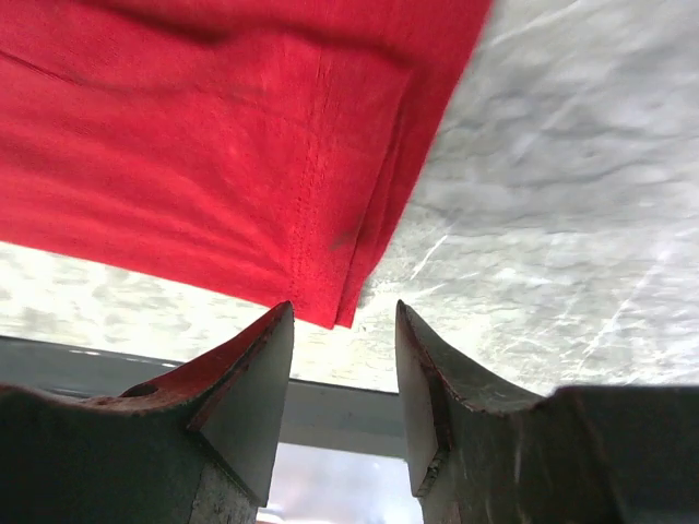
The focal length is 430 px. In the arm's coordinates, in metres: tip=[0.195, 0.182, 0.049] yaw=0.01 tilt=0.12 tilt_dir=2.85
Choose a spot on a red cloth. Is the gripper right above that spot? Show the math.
Red cloth: at (232, 147)
Where the gripper would land: (355, 244)
Gap right in the image ≈ -0.042 m
Gap up in the image ≈ 0.041 m
Image right, in the arm's axes = (cos(yaw), sin(yaw)) = (cos(0.01), sin(0.01)) = (1.000, 0.010)
Image up, in the arm's axes = (-sin(yaw), cos(yaw)) = (-0.010, 1.000)
Move = gap right × image right + gap up × image up = -0.042 × (1.000, 0.010) + 0.041 × (-0.010, 1.000) = (-0.042, 0.041) m
Target = tip + move = (0.195, 0.182) + (-0.042, 0.041) = (0.153, 0.223) m
Distance to move = √((-0.042)² + 0.041²) = 0.059 m
Lined up (within 0.02 m)? 0.059 ≥ 0.02, so no
